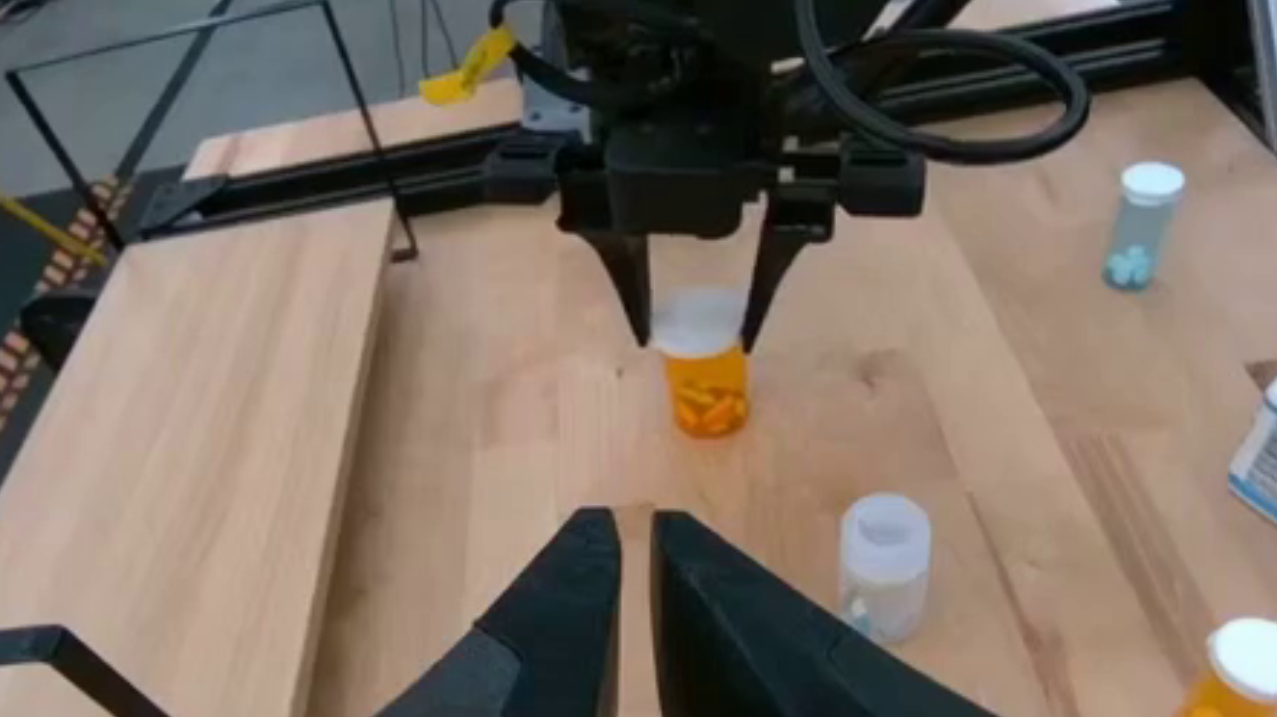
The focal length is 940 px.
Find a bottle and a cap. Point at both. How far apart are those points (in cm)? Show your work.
Bottle: pixel (1154, 177), depth ~ 44.9 cm
Cap: pixel (1263, 663), depth ~ 28.5 cm
Gap across the image ~ 20.4 cm
Depth gap = 44.9 - 28.5 = 16.4 cm
Straight-line distance = sqrt(gap across the image**2 + depth gap**2) = sqrt(20.4**2 + 16.4**2) = 26.2 cm
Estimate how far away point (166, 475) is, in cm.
47.4
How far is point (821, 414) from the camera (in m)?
0.47
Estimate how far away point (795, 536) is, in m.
0.42
